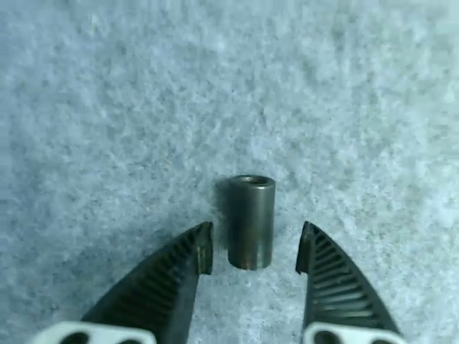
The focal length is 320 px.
Does the sleeve stretch wider than 3 cm? Reply YES or NO. NO.
How long would a straight line from the table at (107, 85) to the sleeve at (251, 223) be? Just about 7.4 cm.
What's the physical length of the sleeve? I'd guess 3.7 cm.
